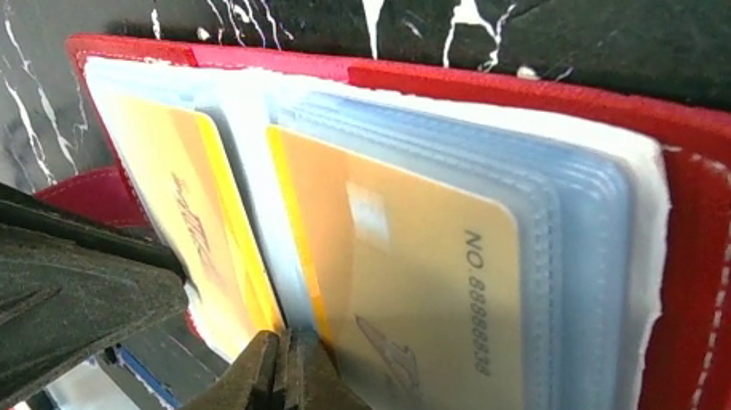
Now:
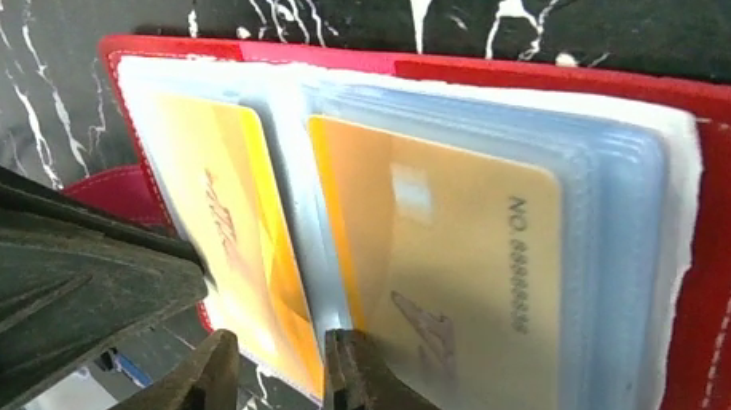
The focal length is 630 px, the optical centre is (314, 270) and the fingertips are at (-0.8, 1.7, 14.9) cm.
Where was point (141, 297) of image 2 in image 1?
[116, 308]
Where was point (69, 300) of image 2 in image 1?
[39, 312]
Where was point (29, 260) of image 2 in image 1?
out of view
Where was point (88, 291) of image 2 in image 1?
[59, 302]
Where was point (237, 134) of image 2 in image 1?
[197, 142]
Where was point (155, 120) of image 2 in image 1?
[123, 123]
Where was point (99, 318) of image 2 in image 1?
[73, 329]
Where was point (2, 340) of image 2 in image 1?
out of view
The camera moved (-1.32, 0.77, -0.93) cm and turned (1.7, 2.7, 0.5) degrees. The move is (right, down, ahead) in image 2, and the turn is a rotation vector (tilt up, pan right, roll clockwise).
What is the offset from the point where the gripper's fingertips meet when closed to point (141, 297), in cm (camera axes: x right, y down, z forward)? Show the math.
Match in image 1: (116, 308)
Lens distortion: small
Without the rotation = (116, 308) rotated by (-1.7, -2.7, -0.5) degrees = (83, 329)
Disparity in x = 83 - 141 = -58 px
Pixels from centre = 83 - 314 = -231 px
Depth = (focal length × move right - pixels from centre × move ahead) / disparity = (630 × (-1.32) - (-231) × (-0.93)) / (-58) = (-831.6 - 214.83) / (-58) = -1046.43 / (-58) = 18.0 cm
Right of the camera = (x - centre x) × depth / focal length = (141 - 314) × 18.0 / 630 = -4.9 cm
Down from the camera = (y - centre y) × depth / focal length = (297 - 270) × 18.0 / 630 = 0.8 cm
Offset = (right, down, depth) - fingertips = (-4.9, 0.8, 18.0) - (-0.8, 1.7, 14.9) = (-4.1, -0.9, 3.1) cm
Would closing now pinch that exact spot? no
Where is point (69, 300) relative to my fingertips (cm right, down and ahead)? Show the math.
Match in image 1: (39, 312)
Lens distortion: small
Without the rotation = (39, 312) rotated by (-1.7, -2.7, -0.5) degrees = (3, 335)
Disparity in x = 3 - 69 = -66 px
Pixels from centre = 3 - 314 = -311 px
Depth = (focal length × move right - pixels from centre × move ahead) / disparity = (630 × (-1.32) - (-311) × (-0.93)) / (-66) = (-831.6 - 289.23) / (-66) = -1120.83 / (-66) = 17.0 cm
Right of the camera = (x - centre x) × depth / focal length = (69 - 314) × 17.0 / 630 = -6.6 cm
Down from the camera = (y - centre y) × depth / focal length = (300 - 270) × 17.0 / 630 = 0.8 cm
Offset = (right, down, depth) - fingertips = (-6.6, 0.8, 17.0) - (-0.8, 1.7, 14.9) = (-5.8, -0.9, 2.1) cm
Would closing now pinch that exact spot? no
